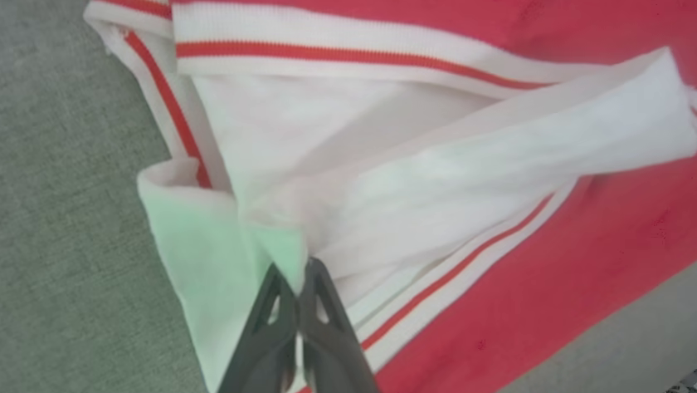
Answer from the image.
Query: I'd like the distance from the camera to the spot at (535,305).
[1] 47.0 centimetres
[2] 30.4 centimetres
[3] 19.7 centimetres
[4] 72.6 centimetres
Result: [3]
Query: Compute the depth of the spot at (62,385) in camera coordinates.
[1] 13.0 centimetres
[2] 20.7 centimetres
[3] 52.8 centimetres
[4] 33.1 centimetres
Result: [1]
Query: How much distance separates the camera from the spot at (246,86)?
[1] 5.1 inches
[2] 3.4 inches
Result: [1]
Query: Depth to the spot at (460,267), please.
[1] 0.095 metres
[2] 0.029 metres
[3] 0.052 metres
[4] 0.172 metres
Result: [4]
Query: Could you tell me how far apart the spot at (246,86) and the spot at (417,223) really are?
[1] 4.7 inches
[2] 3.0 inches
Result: [2]
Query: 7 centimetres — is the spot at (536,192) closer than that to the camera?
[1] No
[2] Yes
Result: [1]
